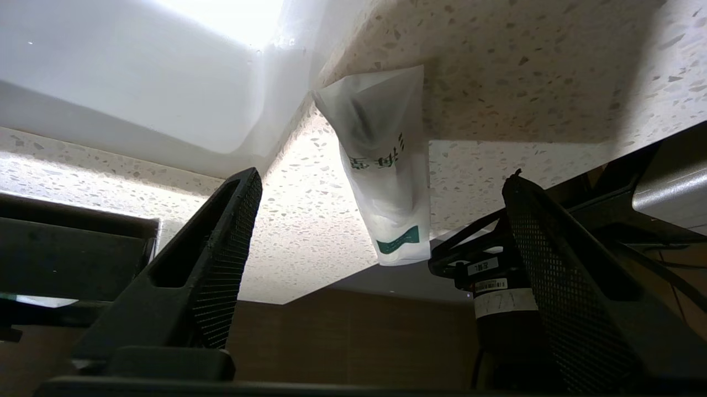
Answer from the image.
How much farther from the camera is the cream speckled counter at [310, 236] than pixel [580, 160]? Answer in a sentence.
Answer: From the viewpoint, the cream speckled counter at [310, 236] is farther than pixel [580, 160] by approximately 9.4 centimeters.
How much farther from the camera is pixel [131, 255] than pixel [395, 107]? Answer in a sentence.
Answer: From the viewpoint, pixel [131, 255] is farther than pixel [395, 107] by approximately 11.1 centimeters.
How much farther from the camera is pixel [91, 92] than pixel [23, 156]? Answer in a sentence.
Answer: From the viewpoint, pixel [91, 92] is farther than pixel [23, 156] by approximately 2.7 centimeters.
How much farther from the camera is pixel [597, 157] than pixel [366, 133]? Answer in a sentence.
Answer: From the viewpoint, pixel [597, 157] is farther than pixel [366, 133] by approximately 4.6 centimeters.
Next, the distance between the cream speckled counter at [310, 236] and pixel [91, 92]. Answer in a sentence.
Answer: The distance from the cream speckled counter at [310, 236] to pixel [91, 92] is 15.5 centimeters.
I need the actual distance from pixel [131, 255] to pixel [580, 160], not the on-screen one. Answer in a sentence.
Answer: distance from pixel [131, 255] to pixel [580, 160] is roughly 25.4 centimeters
